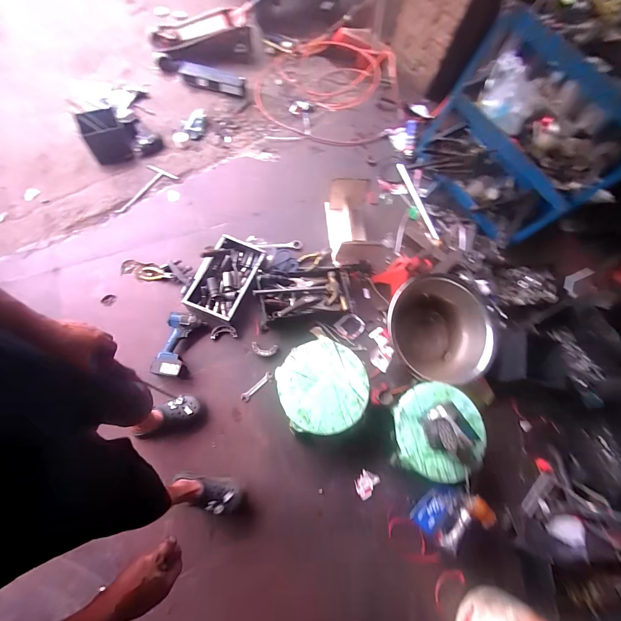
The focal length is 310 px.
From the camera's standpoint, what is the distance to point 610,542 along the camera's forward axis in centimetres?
112.3

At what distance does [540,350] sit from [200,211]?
1.530m

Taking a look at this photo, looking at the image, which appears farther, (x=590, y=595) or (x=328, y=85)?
(x=328, y=85)

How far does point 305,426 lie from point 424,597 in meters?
0.742

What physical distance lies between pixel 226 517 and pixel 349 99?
87.12 inches

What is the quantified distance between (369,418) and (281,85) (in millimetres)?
2089

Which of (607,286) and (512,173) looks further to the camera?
(512,173)

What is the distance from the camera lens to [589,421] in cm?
131.7

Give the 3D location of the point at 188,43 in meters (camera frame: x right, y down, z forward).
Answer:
(-0.820, -1.798, 2.081)

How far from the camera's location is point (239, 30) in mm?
2049

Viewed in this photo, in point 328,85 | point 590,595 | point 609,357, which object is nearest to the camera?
point 590,595

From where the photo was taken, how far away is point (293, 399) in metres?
1.031

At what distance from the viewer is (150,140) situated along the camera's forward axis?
64.81 inches

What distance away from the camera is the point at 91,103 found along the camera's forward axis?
1817mm

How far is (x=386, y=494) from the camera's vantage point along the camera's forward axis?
3.650 feet

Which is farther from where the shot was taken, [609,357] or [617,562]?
[609,357]

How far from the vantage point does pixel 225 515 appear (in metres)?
1.065

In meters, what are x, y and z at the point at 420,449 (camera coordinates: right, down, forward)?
(0.366, 0.462, 1.026)

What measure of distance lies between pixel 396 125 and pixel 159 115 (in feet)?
4.510

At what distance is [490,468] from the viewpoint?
1.227 m

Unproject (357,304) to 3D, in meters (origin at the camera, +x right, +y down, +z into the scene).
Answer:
(0.202, -0.026, 1.331)

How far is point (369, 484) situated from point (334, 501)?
0.142 m

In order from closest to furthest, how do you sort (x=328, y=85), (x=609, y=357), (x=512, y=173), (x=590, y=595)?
(x=590, y=595), (x=609, y=357), (x=512, y=173), (x=328, y=85)
